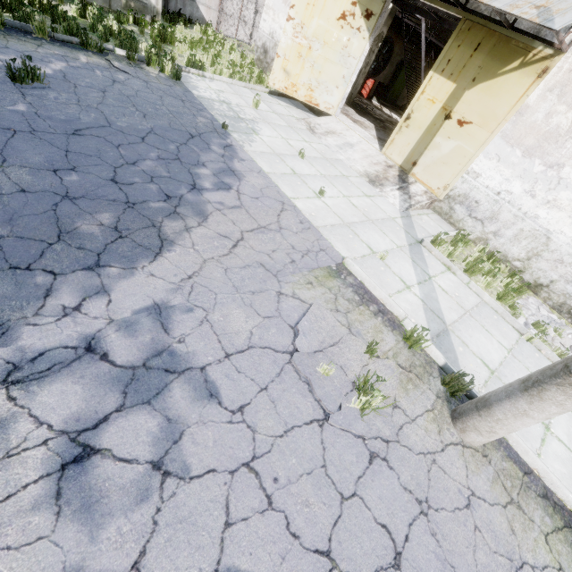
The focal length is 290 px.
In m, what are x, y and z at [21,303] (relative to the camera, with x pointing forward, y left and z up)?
(2.81, 2.61, -0.17)

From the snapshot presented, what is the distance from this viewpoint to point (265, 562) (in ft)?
7.28

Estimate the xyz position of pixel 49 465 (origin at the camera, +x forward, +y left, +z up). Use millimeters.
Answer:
(2135, 1765, -1338)

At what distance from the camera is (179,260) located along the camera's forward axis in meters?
3.95

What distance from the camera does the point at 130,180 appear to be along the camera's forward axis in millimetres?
4695

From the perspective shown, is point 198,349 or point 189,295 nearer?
point 198,349

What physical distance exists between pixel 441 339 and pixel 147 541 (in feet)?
15.7

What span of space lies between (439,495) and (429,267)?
475cm

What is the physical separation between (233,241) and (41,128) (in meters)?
3.74

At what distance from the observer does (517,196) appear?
7.78 m

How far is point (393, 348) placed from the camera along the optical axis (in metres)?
4.38

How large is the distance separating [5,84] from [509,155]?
450 inches

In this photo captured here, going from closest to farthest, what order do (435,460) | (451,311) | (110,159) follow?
(435,460) → (110,159) → (451,311)

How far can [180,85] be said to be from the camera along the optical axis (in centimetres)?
857

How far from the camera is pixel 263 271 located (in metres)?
4.44

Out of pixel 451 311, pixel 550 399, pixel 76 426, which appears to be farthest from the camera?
pixel 451 311

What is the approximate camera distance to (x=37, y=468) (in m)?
2.10

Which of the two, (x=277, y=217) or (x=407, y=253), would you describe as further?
(x=407, y=253)

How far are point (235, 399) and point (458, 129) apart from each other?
978 centimetres

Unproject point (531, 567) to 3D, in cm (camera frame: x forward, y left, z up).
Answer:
(294, -252, -290)

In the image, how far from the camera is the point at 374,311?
4801 mm

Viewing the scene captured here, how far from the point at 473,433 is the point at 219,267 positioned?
3.97 meters

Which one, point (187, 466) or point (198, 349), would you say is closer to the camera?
point (187, 466)
